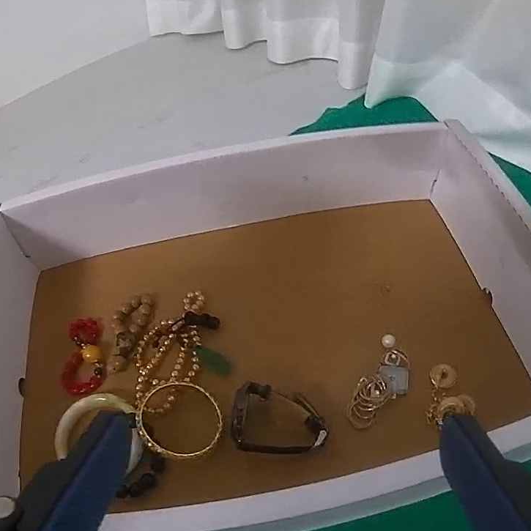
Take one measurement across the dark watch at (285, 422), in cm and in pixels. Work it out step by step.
True span ≈ 7.2 cm
Edge pixels: (231, 413), (327, 430)
Span in the image = √((327 − 231)² + (430 − 413)²) = 97 px
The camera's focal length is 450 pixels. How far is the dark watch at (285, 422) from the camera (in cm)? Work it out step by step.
Depth = focal length × true span / span in the image = 450 × 7.2 / 97 = 33.4 cm
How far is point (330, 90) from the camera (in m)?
0.68
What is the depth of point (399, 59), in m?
0.55
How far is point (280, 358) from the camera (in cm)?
37.3
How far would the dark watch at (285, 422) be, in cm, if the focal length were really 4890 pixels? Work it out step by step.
Depth = focal length × true span / span in the image = 4890 × 7.2 / 97 = 363.0 cm
